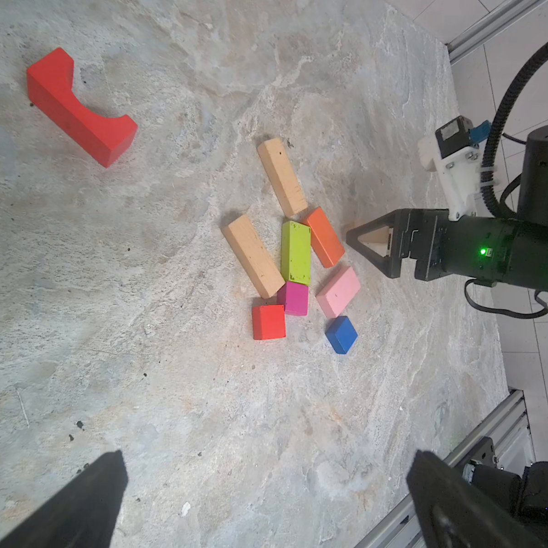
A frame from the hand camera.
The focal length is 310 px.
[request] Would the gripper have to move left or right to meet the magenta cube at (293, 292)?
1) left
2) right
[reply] 2
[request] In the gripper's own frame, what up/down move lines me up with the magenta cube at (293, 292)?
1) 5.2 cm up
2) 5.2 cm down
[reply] 2
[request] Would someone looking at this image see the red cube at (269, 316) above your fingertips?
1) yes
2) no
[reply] 1
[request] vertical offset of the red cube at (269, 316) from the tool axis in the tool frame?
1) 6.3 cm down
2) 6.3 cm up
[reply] 1
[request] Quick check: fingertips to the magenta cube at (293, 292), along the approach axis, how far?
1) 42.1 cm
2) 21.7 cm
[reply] 2
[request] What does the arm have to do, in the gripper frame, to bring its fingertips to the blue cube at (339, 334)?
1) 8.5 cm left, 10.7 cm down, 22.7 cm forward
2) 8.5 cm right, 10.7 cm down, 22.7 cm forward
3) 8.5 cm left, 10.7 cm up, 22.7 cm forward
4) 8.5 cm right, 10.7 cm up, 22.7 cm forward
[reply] 2
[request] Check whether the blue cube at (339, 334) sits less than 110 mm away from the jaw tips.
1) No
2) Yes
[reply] 1
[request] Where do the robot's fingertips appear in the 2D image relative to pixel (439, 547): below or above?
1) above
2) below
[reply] 1
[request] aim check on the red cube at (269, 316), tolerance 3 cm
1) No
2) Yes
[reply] 1
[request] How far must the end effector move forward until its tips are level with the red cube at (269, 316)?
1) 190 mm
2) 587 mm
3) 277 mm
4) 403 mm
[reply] 1
